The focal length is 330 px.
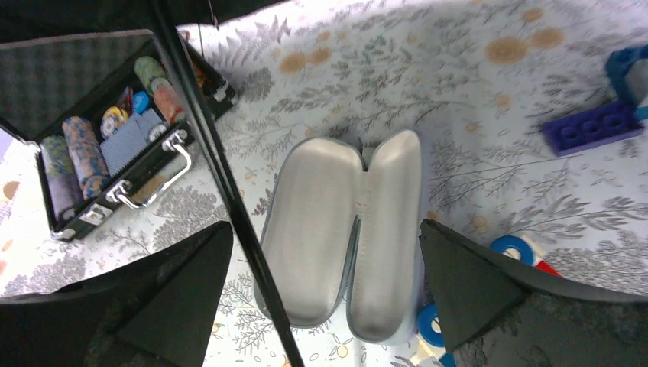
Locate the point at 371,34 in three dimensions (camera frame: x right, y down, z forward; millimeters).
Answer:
(58, -200, 430)

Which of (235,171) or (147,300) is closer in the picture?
(147,300)

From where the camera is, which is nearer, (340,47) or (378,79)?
(378,79)

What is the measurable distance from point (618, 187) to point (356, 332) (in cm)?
23.7

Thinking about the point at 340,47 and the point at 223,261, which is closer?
the point at 223,261

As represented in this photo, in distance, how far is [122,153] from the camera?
17.75 inches

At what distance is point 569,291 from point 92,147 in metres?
0.56

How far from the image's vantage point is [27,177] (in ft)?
1.84

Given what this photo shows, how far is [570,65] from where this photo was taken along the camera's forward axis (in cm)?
31.7

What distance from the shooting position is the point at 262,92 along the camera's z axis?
451mm

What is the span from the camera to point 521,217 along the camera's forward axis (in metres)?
0.27

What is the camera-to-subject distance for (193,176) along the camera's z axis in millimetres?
425

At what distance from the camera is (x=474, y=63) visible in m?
0.36

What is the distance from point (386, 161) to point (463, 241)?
216mm

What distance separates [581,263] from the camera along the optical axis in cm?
24.5

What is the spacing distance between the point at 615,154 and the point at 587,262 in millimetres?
98

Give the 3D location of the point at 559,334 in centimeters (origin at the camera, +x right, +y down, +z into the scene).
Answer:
(4.3, 2.7, 6.0)
